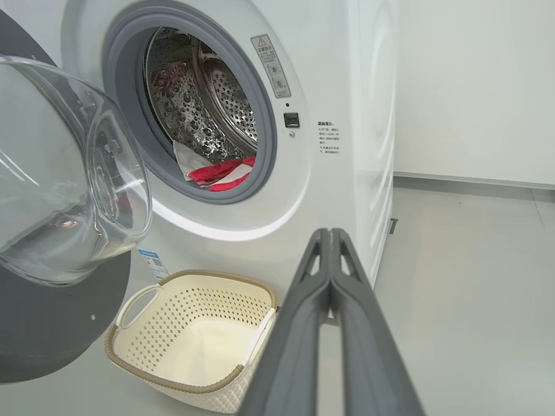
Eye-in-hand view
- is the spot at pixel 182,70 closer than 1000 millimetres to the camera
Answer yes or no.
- Yes
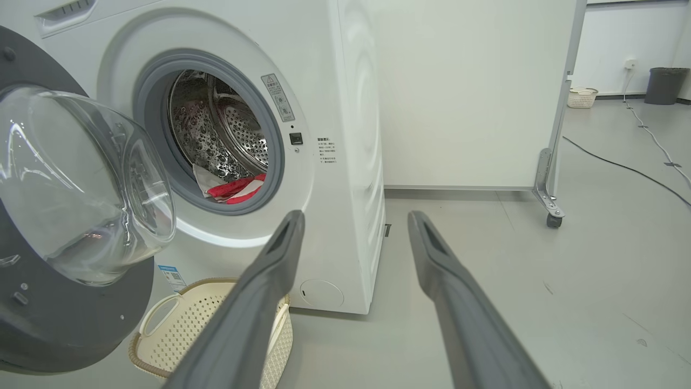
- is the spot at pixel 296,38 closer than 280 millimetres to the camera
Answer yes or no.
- No
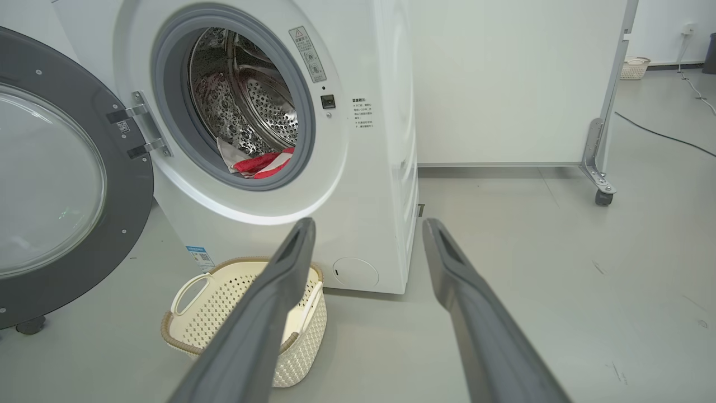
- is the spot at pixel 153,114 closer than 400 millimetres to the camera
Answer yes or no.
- No
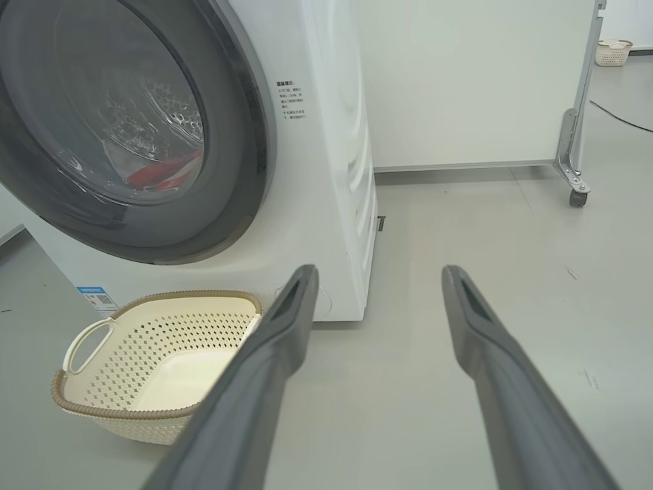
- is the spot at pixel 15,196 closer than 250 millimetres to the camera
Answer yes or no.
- No
